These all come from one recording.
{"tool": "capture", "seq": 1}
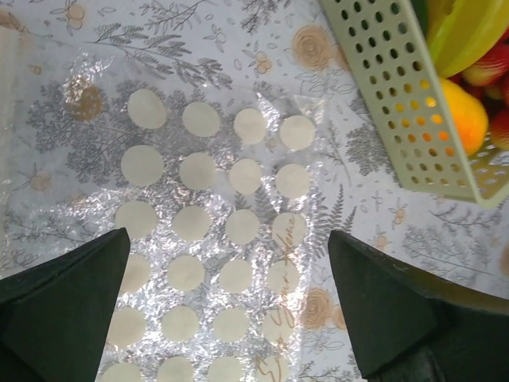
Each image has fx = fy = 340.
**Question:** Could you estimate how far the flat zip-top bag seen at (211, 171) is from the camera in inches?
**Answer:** 10.9 in

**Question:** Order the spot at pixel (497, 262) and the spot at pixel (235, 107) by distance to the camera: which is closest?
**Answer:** the spot at pixel (235, 107)

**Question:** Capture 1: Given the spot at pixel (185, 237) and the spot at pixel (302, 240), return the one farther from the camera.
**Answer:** the spot at pixel (302, 240)

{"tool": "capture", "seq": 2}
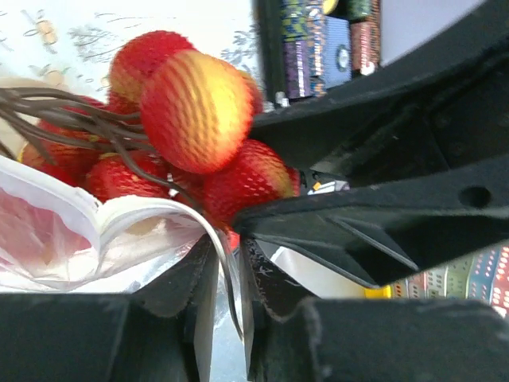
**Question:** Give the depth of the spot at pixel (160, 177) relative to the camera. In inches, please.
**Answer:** 5.7 in

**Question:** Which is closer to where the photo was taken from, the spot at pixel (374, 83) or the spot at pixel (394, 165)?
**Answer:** the spot at pixel (374, 83)

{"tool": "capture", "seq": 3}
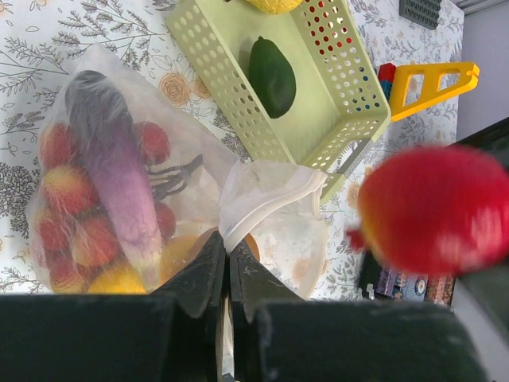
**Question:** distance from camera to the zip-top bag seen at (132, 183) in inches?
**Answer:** 8.8 in

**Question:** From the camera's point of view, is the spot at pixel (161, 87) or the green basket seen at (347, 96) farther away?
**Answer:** the green basket seen at (347, 96)

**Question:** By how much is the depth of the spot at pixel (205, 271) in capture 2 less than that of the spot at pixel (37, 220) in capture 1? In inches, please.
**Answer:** 5.0 in

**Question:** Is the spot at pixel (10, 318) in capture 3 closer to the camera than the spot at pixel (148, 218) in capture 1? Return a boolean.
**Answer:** true

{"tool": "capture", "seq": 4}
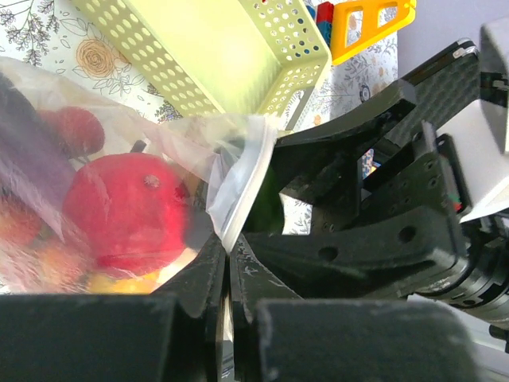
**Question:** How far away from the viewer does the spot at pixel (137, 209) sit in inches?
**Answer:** 6.9 in

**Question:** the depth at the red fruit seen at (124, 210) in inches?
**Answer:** 6.9 in

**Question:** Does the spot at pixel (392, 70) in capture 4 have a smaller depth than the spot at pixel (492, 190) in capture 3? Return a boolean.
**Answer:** false

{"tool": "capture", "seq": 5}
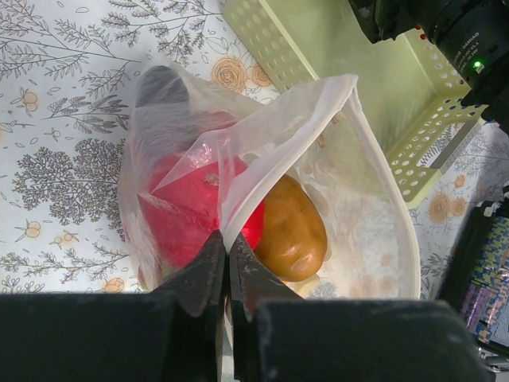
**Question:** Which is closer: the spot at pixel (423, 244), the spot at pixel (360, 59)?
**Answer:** the spot at pixel (360, 59)

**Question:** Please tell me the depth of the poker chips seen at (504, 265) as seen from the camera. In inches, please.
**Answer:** 20.6 in

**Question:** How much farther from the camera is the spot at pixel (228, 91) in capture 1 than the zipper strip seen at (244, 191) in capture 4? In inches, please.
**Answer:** 5.6 in

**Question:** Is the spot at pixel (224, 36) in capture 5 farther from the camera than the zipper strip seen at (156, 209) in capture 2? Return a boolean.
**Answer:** true

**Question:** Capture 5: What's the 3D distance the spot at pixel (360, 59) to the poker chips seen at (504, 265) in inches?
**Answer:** 14.7 in

